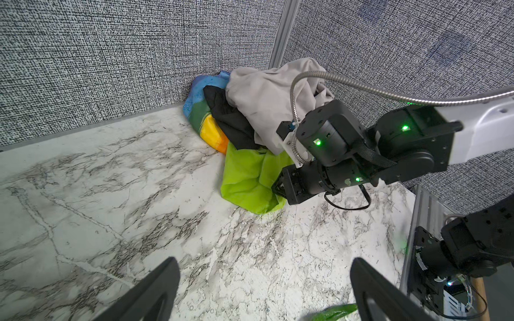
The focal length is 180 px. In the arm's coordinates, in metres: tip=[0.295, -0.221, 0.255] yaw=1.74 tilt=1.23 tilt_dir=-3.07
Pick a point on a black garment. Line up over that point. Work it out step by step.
Black garment: at (227, 116)
Where the gripper would land: (218, 319)
Error right in the picture: about -0.044 m, after correcting for the viewing angle (in raw pixels, the point is right of the landing spot)
Error up in the picture: about 0.372 m
Picture right, in the arm's axes = (cos(yaw), sin(yaw)) = (cos(1.74), sin(1.74)) = (-0.168, 0.986)
Picture up, in the arm's axes = (-sin(yaw), cos(yaw)) = (-0.986, -0.168)
Move = error right * picture right + error up * picture up = -0.044 * (-0.168, 0.986) + 0.372 * (-0.986, -0.168) = (-0.359, -0.106) m
New position = tip + move = (0.295, -0.221) + (-0.359, -0.106) = (-0.064, -0.327) m
Length of the move = sqrt((-0.359)^2 + (-0.106)^2) = 0.374 m
Lined up before the move (within 0.02 m)? 0.374 >= 0.02, so no
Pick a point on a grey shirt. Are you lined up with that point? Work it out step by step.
Grey shirt: at (264, 94)
Where the gripper would land: (218, 319)
Error right in the picture: about 0.034 m
Error up in the picture: about 0.388 m
Picture right, in the arm's axes = (cos(yaw), sin(yaw)) = (cos(1.74), sin(1.74)) = (-0.168, 0.986)
Picture up, in the arm's axes = (-sin(yaw), cos(yaw)) = (-0.986, -0.168)
Move = error right * picture right + error up * picture up = 0.034 * (-0.168, 0.986) + 0.388 * (-0.986, -0.168) = (-0.388, -0.032) m
New position = tip + move = (0.295, -0.221) + (-0.388, -0.032) = (-0.093, -0.253) m
Length of the move = sqrt((-0.388)^2 + (-0.032)^2) = 0.389 m
Lined up (within 0.02 m)? 0.389 >= 0.02, so no
